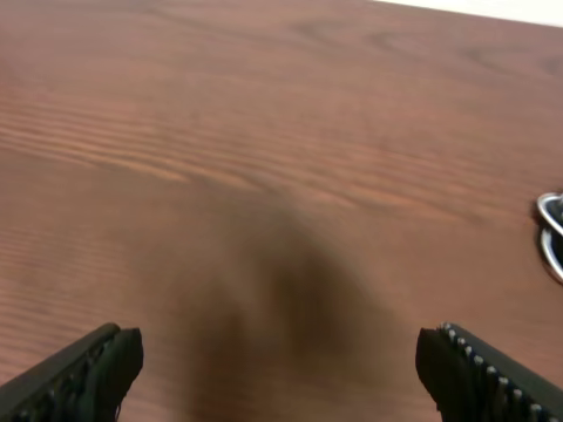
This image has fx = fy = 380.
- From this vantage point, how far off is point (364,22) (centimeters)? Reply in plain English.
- Point (364,22) lies at roughly 46.4 centimeters from the camera.
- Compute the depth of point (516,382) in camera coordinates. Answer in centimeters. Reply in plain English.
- Seen from the camera, point (516,382) lies at a depth of 6.5 centimeters.
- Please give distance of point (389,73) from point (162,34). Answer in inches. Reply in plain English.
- The real-world distance between point (389,73) and point (162,34) is approximately 10.0 inches.
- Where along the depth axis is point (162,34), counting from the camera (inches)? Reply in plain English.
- From the viewpoint of this photo, point (162,34) is 16.5 inches away.
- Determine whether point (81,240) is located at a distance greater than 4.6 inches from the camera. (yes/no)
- yes
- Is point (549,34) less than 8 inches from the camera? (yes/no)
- no
